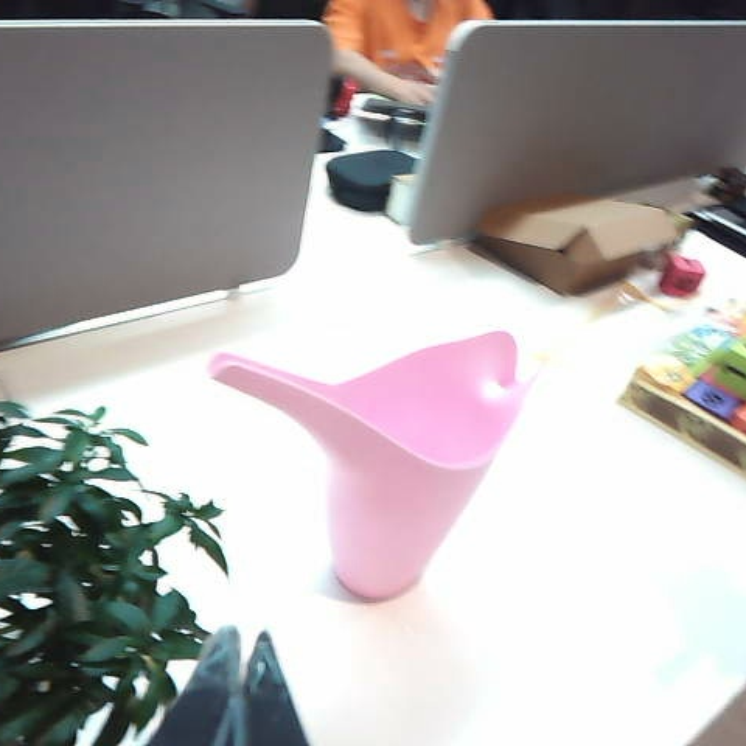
From the lens, the can is about 47 cm away.
To grasp the can, the jaws have to slide right.
